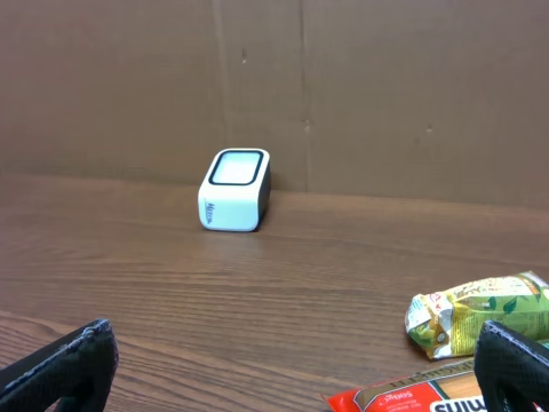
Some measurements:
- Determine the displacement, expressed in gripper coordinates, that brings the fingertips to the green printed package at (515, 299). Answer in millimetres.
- Right: 186 millimetres / down: 131 millimetres / forward: 180 millimetres.
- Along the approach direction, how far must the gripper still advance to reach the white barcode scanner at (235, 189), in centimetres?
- 41.2 centimetres.
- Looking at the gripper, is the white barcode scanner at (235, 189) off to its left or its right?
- Left.
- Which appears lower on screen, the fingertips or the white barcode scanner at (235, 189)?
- The fingertips.
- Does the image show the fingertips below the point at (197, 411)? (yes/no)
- No.
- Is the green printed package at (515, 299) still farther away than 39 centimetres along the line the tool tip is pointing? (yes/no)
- No.
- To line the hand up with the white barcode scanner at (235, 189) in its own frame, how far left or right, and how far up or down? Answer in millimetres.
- Left: 86 millimetres / down: 127 millimetres.
